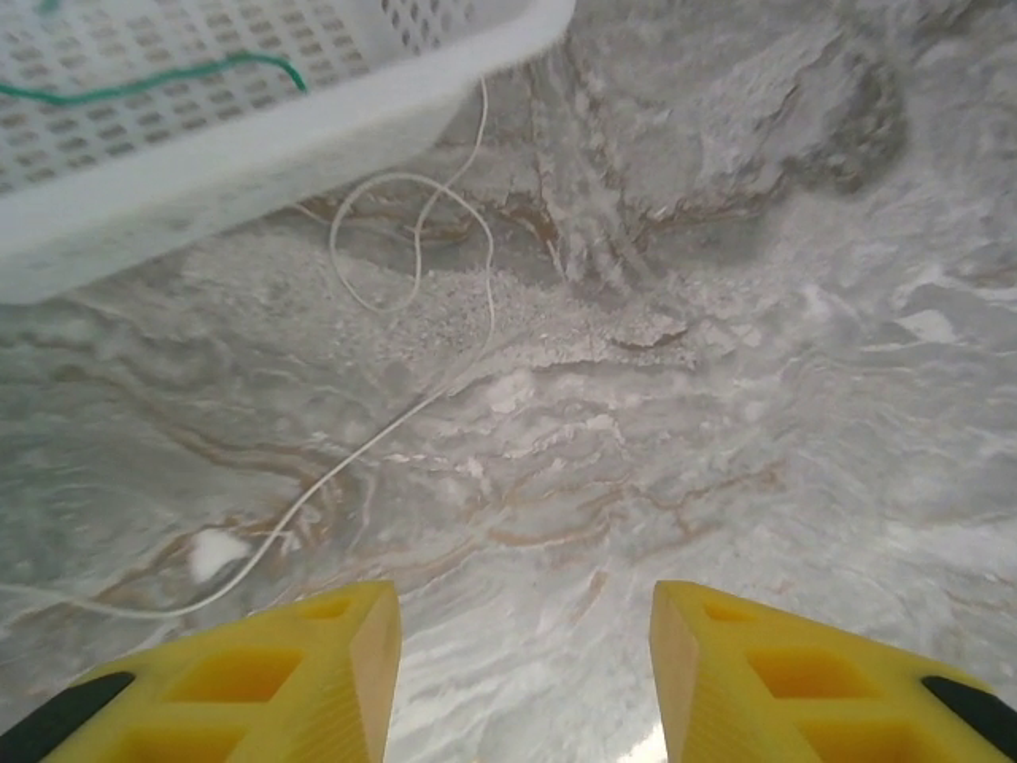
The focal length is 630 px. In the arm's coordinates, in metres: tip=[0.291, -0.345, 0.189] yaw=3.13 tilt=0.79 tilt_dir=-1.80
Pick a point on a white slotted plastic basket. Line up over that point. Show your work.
White slotted plastic basket: at (112, 183)
Where the gripper would land: (436, 599)
Gap right in the picture: about -0.096 m
Gap up in the picture: about 0.102 m
Picture right, in the arm's axes = (cos(yaw), sin(yaw)) = (cos(3.13), sin(3.13)) = (-1.000, 0.012)
Picture up, in the arm's axes = (-sin(yaw), cos(yaw)) = (-0.012, -1.000)
Move = gap right * picture right + gap up * picture up = -0.096 * (-1.000, 0.012) + 0.102 * (-0.012, -1.000) = (0.095, -0.103) m
Target = tip + move = (0.291, -0.345) + (0.095, -0.103) = (0.386, -0.448) m
Distance to move = sqrt(0.095^2 + (-0.103)^2) = 0.140 m
Lined up already (within 0.02 m)? 0.140 >= 0.02, so no
